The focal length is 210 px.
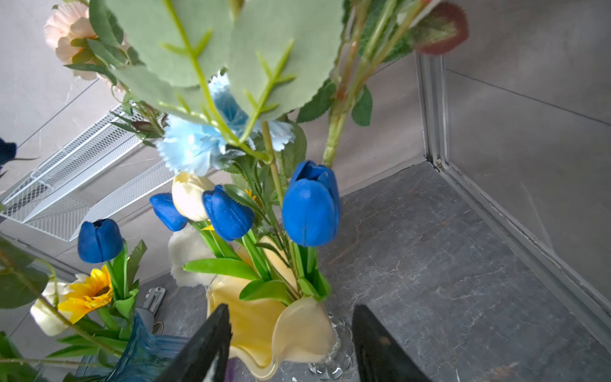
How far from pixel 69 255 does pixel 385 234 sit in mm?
970

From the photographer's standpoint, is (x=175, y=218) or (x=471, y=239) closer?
(x=175, y=218)

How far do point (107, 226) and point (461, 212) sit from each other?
0.543 metres

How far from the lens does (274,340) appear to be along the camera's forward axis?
0.182m

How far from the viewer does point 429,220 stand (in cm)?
42.2

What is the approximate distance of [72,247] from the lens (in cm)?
67.9

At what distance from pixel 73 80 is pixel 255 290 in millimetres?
506

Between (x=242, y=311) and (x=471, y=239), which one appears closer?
(x=242, y=311)

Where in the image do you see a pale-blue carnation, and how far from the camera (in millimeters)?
(194, 145), 99 millimeters

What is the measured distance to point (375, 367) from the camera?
75mm

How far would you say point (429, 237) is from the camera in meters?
0.402

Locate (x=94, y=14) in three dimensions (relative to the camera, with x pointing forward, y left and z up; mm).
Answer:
(224, 209, 174)

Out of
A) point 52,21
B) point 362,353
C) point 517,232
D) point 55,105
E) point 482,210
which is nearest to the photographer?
point 362,353

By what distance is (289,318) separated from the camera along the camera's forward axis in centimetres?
19.3

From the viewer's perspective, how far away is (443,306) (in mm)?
327

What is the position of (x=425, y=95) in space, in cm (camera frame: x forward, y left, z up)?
(45.5, -28.2, 19.2)

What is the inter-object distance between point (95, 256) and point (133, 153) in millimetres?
358

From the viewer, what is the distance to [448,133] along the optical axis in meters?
0.462
